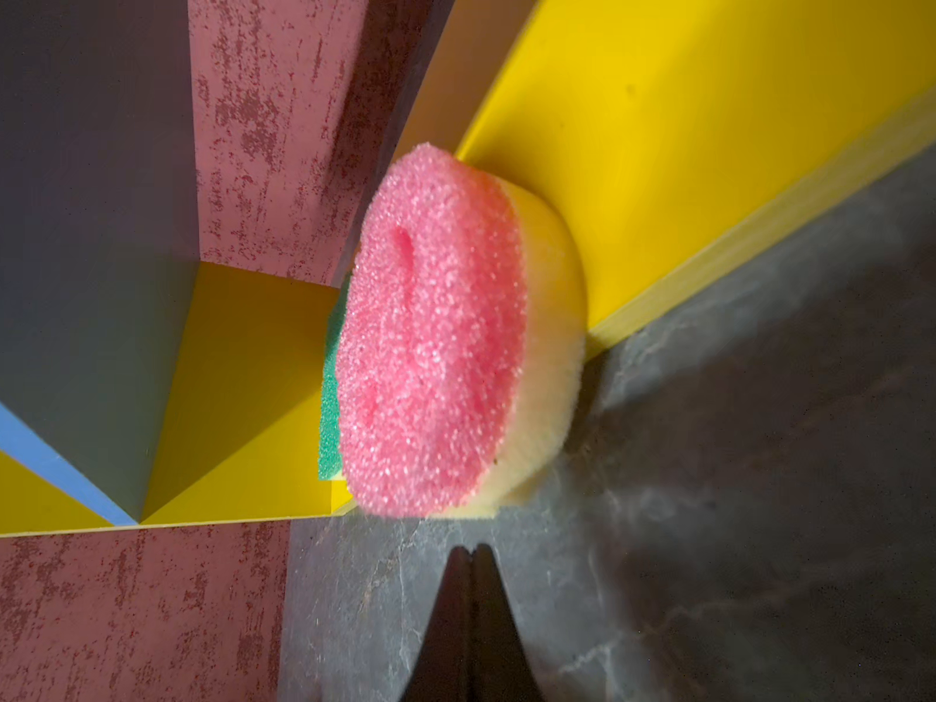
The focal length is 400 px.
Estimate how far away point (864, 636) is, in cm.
5.6
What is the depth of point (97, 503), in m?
0.193
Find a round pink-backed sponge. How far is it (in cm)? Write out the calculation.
Location: (434, 325)
Edges: (401, 515), (466, 165)
Apparent span = sqrt((466 - 401)^2 + (515 - 165)^2) = 356 px
True span: about 8.9 cm
Depth = focal length * true span / apparent span = 400 * 8.9 / 356 = 10.0 cm
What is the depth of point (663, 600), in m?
0.082
